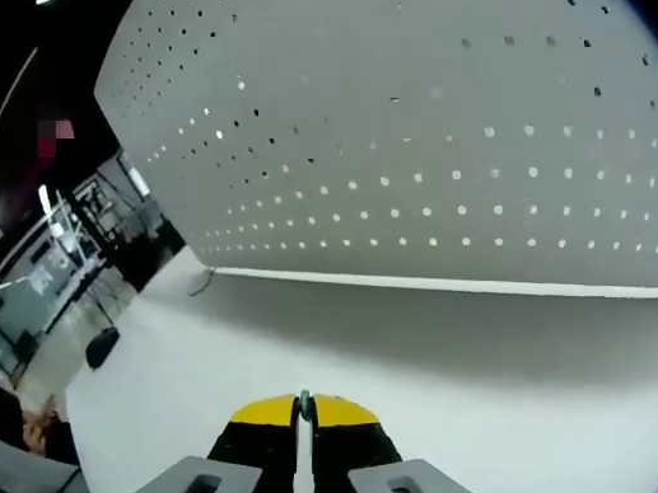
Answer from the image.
Give the 3D distance separating point [204, 70] and point [116, 330].
Approximately 47.6cm
Please determine how far apart point [243, 244] and point [219, 393] are.
Approximately 17.7cm
Could you check which is nearer to the camera, point [204, 70] or point [116, 330]?
Point [204, 70]
depth check: point [273, 311] beyond point [219, 393]?
Yes
